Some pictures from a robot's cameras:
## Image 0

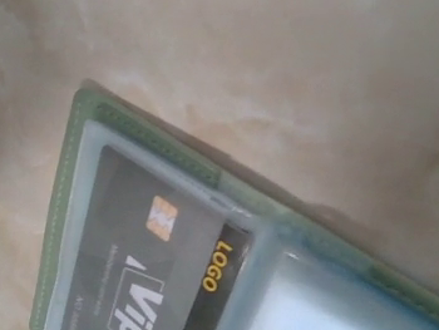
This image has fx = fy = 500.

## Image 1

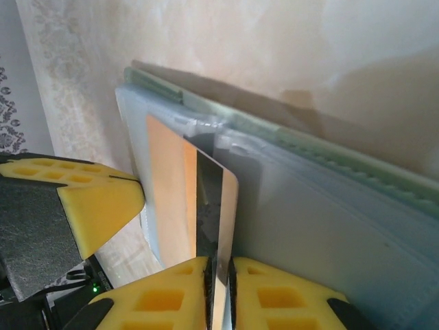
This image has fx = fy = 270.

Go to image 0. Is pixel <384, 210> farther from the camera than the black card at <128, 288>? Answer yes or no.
no
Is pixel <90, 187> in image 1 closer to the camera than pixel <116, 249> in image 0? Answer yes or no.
yes
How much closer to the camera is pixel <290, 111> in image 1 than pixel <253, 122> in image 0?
0.054 meters
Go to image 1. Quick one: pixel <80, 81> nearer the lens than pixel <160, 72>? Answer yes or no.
no
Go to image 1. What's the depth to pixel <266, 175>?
0.074 meters
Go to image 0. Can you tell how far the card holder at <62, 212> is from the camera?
0.174 meters
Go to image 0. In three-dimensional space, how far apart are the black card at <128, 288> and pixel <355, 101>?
0.090 meters
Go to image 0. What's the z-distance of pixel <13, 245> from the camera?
0.195 meters
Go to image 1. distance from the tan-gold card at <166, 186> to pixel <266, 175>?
0.057 meters
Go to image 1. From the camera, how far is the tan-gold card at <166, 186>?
0.117 meters
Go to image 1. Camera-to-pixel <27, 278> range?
0.117 meters
